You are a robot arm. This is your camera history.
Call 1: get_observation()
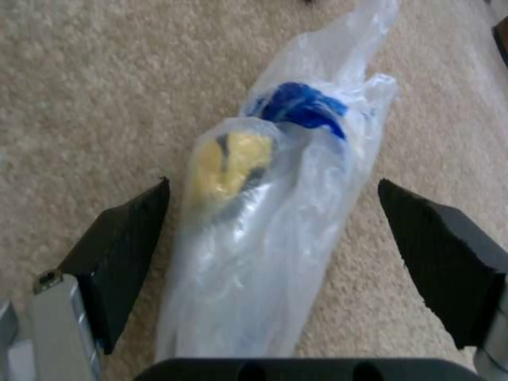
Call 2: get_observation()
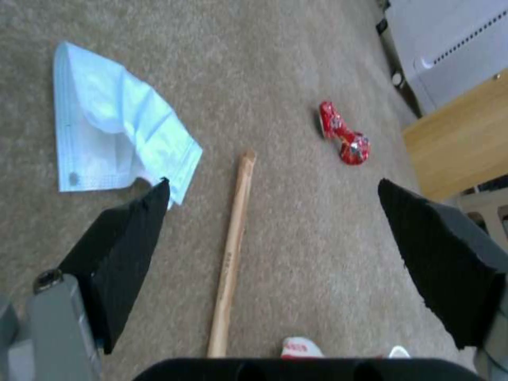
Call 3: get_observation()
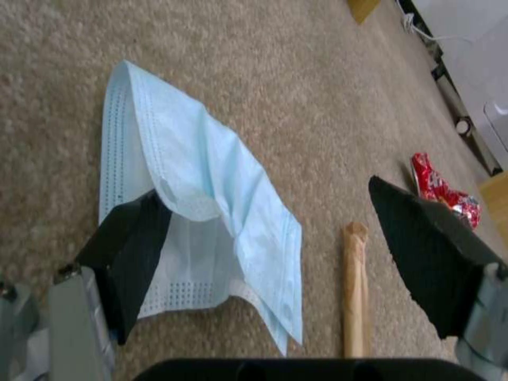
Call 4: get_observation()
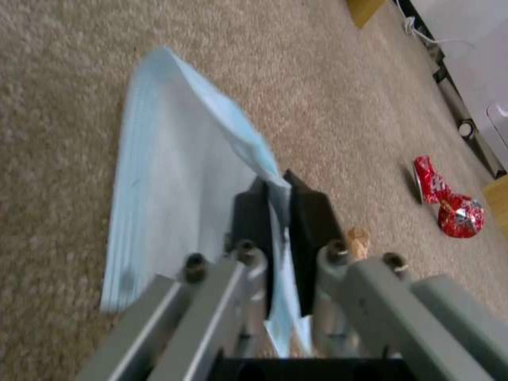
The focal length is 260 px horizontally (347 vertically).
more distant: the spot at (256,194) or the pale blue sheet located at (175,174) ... the pale blue sheet located at (175,174)
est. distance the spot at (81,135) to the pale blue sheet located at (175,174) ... 47 millimeters
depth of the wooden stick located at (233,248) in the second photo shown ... 266 millimeters
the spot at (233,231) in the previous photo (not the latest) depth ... 117 millimeters
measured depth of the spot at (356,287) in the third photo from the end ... 446 millimeters
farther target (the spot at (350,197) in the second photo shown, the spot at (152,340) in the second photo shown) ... the spot at (350,197) in the second photo shown
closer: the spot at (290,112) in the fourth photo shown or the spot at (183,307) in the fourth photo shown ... the spot at (183,307) in the fourth photo shown
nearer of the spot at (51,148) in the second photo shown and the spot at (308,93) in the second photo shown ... the spot at (51,148) in the second photo shown
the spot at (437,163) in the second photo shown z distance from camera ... 956 millimeters
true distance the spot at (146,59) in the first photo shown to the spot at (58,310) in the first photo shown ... 118 millimeters
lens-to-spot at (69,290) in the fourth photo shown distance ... 102 millimeters
